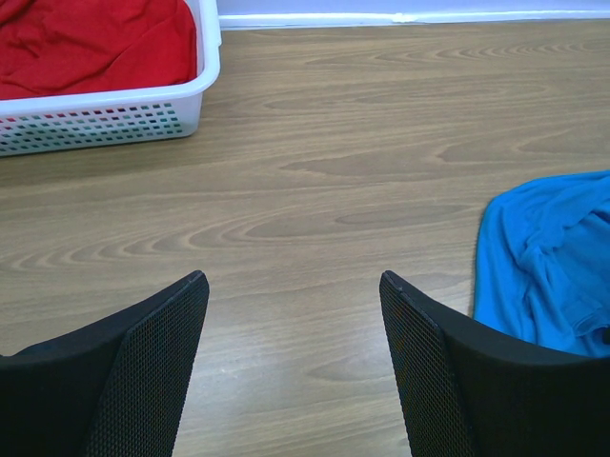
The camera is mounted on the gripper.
Since the cloth located at <543, 249> won't move, the white lattice basket located at <41, 124> must go to the right in the image to meet it.
The vertical direction in the picture that takes the cloth located at <543, 249> to the white lattice basket located at <41, 124> is up.
